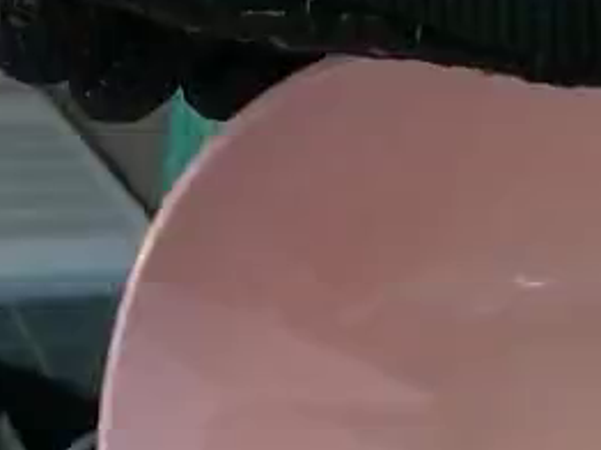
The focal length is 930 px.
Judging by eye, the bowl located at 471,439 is 6.0 inches from the camera.
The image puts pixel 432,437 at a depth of 6.0 inches.
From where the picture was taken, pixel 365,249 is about 5.3 inches away.
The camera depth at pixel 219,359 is 5.7 inches.
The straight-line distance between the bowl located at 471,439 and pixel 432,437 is 0.2 inches.
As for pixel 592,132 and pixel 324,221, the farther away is pixel 324,221.
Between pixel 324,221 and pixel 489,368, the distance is 1.4 inches.
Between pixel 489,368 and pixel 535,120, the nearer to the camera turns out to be pixel 535,120.
